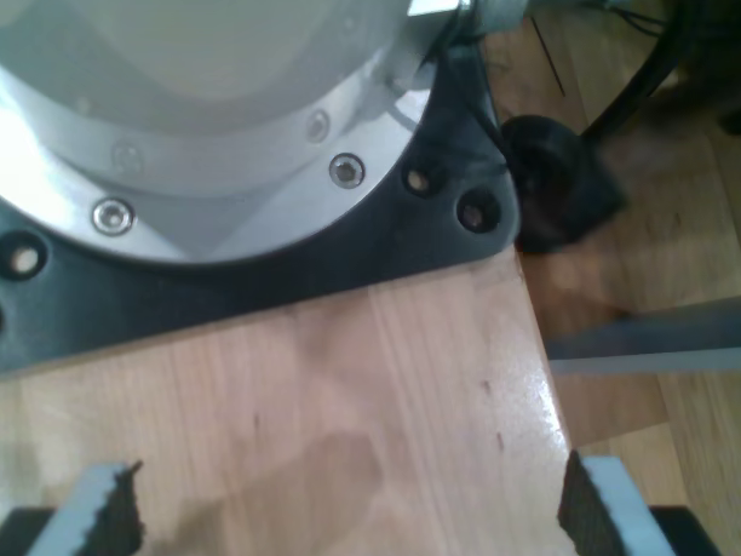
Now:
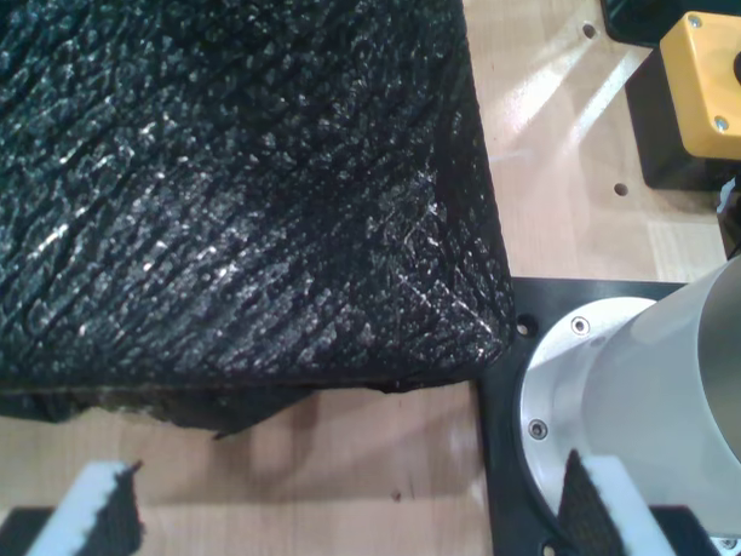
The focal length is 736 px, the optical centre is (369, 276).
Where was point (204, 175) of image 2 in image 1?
out of view
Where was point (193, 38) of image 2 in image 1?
out of view
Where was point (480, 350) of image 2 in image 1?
out of view
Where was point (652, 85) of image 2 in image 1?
out of view
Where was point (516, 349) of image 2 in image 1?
out of view
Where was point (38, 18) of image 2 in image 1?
out of view
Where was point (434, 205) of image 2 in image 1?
out of view
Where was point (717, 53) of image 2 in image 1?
out of view
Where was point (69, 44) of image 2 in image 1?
out of view
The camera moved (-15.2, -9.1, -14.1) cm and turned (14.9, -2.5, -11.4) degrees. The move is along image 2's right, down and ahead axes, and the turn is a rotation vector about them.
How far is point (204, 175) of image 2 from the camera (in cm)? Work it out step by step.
Same point in image 1: out of view, so can't triangulate
Estimated depth ≈ 23.6 cm
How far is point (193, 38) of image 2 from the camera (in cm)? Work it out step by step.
Same point in image 1: out of view, so can't triangulate
Estimated depth ≈ 26.0 cm
